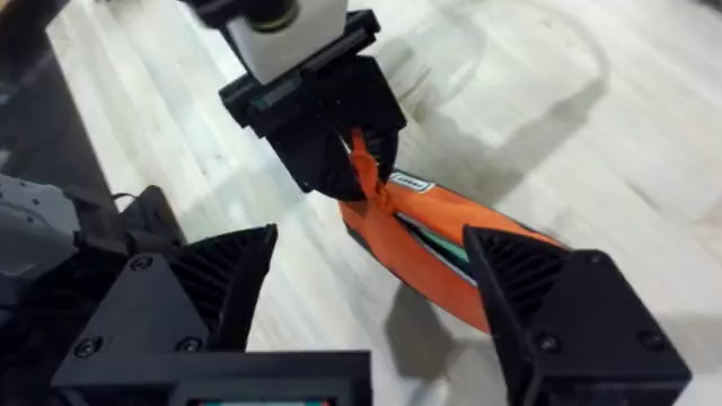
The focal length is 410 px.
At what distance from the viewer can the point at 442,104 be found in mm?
401

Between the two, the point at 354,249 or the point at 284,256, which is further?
the point at 284,256

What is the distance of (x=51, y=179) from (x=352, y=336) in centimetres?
53.4

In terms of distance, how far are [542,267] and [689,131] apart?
0.889ft

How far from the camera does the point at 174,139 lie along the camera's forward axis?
0.534 m

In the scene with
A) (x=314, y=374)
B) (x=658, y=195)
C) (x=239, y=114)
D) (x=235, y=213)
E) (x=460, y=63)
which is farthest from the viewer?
(x=235, y=213)

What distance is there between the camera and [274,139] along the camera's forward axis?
0.850 ft

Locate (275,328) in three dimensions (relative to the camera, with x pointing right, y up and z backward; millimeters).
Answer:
(-91, -133, -415)

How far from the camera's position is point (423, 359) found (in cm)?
35.5

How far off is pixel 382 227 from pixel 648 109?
0.233 m

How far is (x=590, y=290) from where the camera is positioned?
0.400ft

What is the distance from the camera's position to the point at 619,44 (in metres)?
0.350

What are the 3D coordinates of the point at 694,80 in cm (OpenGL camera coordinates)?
(25.7, 9.1, -32.3)

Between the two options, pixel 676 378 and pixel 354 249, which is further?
pixel 354 249

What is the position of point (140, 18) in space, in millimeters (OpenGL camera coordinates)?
(-338, 268, -618)

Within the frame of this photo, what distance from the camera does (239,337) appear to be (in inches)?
5.18

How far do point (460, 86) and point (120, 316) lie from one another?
1.158ft

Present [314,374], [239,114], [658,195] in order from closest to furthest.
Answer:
[314,374], [239,114], [658,195]

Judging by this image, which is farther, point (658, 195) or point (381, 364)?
point (381, 364)

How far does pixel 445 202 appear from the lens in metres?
0.302

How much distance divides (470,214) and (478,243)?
128mm

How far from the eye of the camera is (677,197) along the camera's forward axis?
0.311 meters

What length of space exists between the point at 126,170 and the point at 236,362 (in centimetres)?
54.7
